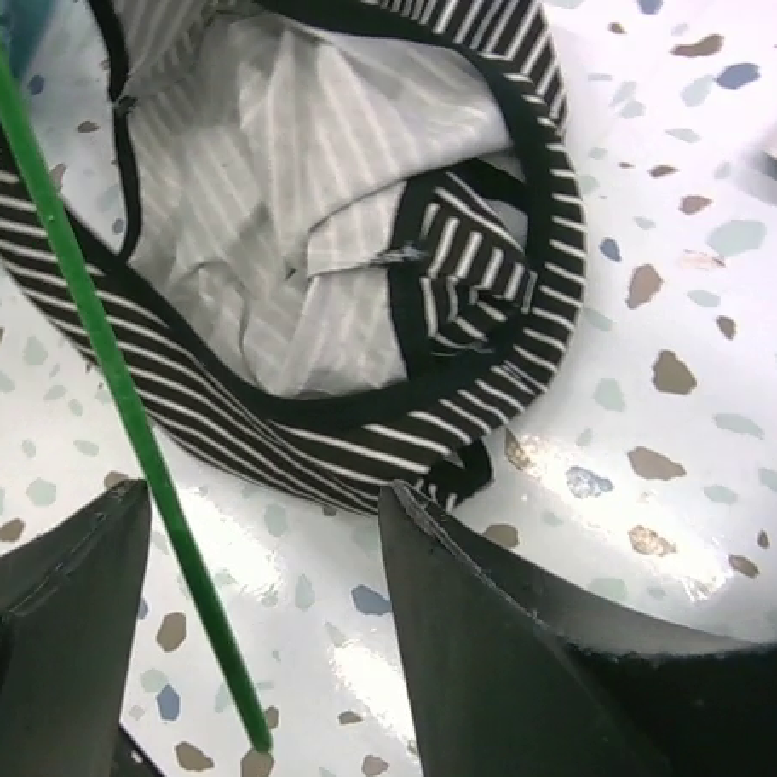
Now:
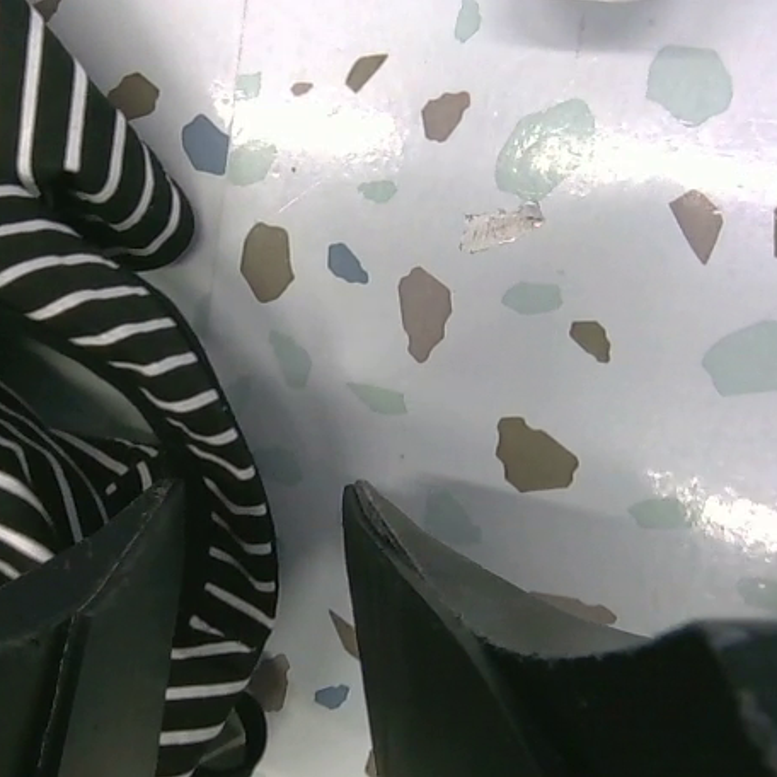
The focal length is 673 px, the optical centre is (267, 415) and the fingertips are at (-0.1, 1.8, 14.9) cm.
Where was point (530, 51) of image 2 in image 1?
[747, 195]
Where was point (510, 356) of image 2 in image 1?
[681, 321]
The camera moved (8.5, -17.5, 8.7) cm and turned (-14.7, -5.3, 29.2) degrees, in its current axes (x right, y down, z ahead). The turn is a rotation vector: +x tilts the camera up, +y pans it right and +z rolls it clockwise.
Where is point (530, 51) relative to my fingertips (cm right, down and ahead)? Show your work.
Match in image 1: (747, 195)
Lens distortion: small
Corrected for the turn = (747, 195) rotated by (14.7, 5.3, -29.2) degrees = (681, -337)
Shift in y = -337 - 51 = -388 px
Pixels from centre = -337 - 415 = -752 px
Depth = (focal length * move down - pixels from centre * move ahead) / shift = (673 * (-17.5) - (-752) * 8.7) / (-388) = (-11777.5 - (-6542.4)) / (-388) = -5235.1 / (-388) = 13.5 cm
Right of the camera: about 5.4 cm
Down from the camera: about -7.4 cm
From the fingertips = (right, down, depth) - fingertips = (5.4, -7.4, 13.5) - (-0.1, 1.8, 14.9) = (5.5, -9.2, -1.4) cm
Between the fingers? no
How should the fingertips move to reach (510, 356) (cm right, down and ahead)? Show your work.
Match in image 1: (681, 321)
Lens distortion: small
Corrected for the turn = (681, 321) rotated by (14.7, 5.3, -29.2) degrees = (659, -123)
Shift in y = -123 - 356 = -479 px
Pixels from centre = -123 - 415 = -538 px
Depth = (focal length * move down - pixels from centre * move ahead) / shift = (673 * (-17.5) - (-538) * 8.7) / (-479) = (-11777.5 - (-4680.6)) / (-479) = -7096.9 / (-479) = 14.8 cm
Right of the camera = (x - centre x) * depth / focal length = (510 - 267) * 14.8 / 673 = 5.3 cm
Down from the camera = (y - centre y) * depth / focal length = (356 - 415) * 14.8 / 673 = -1.3 cm
From the fingertips = (right, down, depth) - fingertips = (5.3, -1.3, 14.8) - (-0.1, 1.8, 14.9) = (5.4, -3.1, -0.1) cm
Between the fingers? no
